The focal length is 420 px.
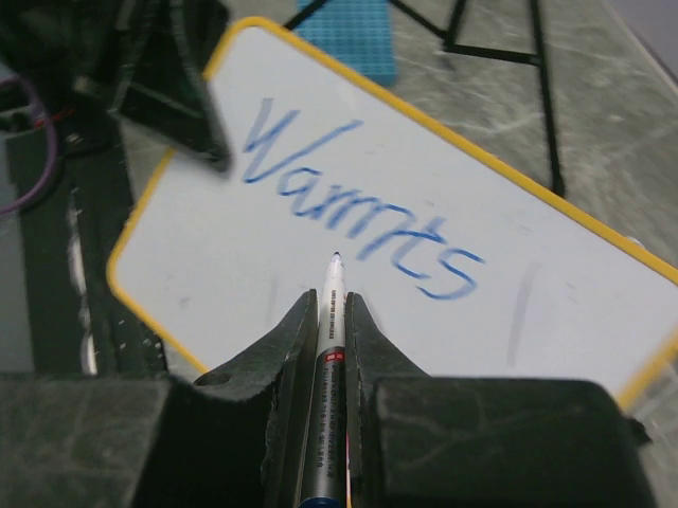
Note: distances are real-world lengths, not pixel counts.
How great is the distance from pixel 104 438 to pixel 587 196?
0.569 metres

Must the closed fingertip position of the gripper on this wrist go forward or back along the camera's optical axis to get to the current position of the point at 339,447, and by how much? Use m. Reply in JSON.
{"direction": "back", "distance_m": 0.059}

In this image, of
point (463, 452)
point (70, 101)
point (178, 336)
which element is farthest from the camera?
point (70, 101)

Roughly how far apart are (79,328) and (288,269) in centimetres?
28.1

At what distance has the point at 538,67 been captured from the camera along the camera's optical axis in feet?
1.407

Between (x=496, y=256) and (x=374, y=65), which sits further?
(x=374, y=65)

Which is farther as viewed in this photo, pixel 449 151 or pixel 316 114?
pixel 316 114

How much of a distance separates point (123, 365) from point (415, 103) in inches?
17.92

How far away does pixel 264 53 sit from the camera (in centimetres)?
26.0

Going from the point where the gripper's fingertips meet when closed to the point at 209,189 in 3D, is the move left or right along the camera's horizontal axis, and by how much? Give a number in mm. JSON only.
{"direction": "left", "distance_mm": 86}

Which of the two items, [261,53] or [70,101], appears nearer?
[261,53]

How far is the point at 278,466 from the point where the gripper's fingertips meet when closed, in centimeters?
8.2

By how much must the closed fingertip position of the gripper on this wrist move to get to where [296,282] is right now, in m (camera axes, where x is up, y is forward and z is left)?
(-0.001, 0.115, 0.027)

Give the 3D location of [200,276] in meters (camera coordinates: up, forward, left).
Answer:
(-0.017, 0.283, 0.099)

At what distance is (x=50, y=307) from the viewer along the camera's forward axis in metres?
0.419

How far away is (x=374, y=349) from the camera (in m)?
0.095

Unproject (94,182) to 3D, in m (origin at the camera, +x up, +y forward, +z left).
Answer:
(0.080, 0.475, 0.290)

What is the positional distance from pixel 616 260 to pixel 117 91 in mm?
300

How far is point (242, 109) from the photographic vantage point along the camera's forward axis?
10.47 inches

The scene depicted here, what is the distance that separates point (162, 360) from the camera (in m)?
0.409

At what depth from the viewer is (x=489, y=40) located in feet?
1.946

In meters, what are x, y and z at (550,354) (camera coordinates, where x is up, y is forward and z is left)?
(-0.054, 0.220, -0.108)

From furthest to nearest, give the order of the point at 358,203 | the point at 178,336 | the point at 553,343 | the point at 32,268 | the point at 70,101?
the point at 70,101 → the point at 32,268 → the point at 178,336 → the point at 358,203 → the point at 553,343

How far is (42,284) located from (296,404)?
17.93 inches

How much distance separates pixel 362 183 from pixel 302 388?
168mm

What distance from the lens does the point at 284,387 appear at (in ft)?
0.250

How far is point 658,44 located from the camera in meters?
0.593
